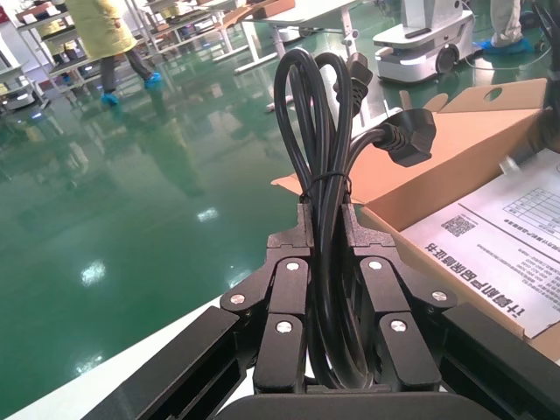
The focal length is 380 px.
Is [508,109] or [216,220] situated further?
[216,220]

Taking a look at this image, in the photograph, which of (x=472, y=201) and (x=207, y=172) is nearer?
(x=472, y=201)

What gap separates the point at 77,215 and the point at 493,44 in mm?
3121

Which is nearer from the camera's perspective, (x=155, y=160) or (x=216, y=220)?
(x=216, y=220)

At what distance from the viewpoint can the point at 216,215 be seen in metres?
2.134

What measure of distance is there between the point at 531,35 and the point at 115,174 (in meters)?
3.285

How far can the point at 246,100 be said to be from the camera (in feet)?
11.739

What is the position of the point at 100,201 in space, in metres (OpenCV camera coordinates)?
(-1.317, -0.060, 2.868)

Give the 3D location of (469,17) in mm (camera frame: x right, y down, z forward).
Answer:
(1218, -1236, 2377)

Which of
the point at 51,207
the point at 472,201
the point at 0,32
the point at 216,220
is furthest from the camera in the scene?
the point at 0,32

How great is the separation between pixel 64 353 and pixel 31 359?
17.3 cm

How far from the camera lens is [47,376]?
1587 millimetres

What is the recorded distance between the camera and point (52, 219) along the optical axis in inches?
114.33

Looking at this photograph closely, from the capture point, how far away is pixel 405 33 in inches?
96.64

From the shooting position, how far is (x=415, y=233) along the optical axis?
0.400m

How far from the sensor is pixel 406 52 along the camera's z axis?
241.4cm

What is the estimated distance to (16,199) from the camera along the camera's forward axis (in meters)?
3.506

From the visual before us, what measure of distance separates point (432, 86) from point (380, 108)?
0.406 meters

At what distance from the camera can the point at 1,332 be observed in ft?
6.464

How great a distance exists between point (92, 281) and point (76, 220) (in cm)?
88.3

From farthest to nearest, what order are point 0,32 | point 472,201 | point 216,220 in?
point 0,32, point 216,220, point 472,201

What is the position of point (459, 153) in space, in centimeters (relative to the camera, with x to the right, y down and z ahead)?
(19.1, -6.0, 39.2)

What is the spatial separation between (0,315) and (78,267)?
17.04 inches
